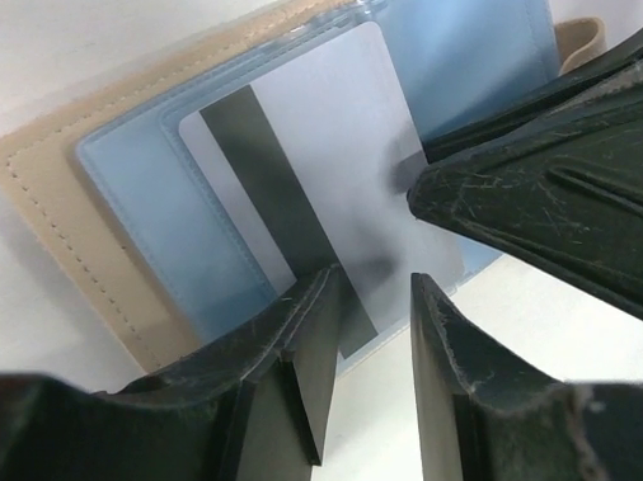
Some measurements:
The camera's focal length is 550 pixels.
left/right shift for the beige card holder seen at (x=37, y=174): 2.6 in to the left
